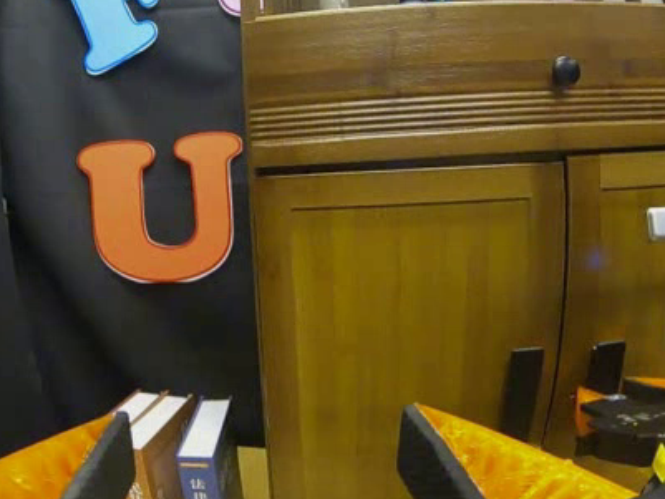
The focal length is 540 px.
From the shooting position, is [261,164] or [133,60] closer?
[261,164]

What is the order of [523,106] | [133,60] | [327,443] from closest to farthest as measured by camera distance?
[523,106]
[327,443]
[133,60]

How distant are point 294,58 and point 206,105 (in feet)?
1.74

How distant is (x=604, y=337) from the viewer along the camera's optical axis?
1.581 ft

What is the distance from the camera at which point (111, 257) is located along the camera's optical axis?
971 mm

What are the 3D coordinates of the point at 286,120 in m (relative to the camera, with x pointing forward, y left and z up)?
(0.461, 0.041, 0.131)

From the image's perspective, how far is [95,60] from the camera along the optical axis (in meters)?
0.91

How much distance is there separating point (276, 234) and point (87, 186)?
0.65 m

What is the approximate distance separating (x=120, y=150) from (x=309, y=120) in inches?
24.39

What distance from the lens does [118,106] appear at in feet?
3.06

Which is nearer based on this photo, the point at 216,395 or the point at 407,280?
the point at 407,280

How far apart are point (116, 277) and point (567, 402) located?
83.3 cm

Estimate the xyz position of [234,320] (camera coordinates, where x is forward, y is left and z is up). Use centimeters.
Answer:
(99.4, 18.4, -15.8)

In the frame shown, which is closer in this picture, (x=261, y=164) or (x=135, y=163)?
(x=261, y=164)

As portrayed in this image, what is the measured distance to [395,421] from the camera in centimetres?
52.1

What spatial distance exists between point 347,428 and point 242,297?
50.6 centimetres

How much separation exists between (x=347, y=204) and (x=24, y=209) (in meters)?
0.77

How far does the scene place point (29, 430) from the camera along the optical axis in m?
0.91

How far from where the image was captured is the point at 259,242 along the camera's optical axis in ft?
1.59

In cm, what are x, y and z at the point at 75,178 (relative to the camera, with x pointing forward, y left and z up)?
(94.7, 50.5, 15.0)

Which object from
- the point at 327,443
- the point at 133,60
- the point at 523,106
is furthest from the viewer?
the point at 133,60

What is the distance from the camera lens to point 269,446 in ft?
1.77

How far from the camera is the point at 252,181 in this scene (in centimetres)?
47.3
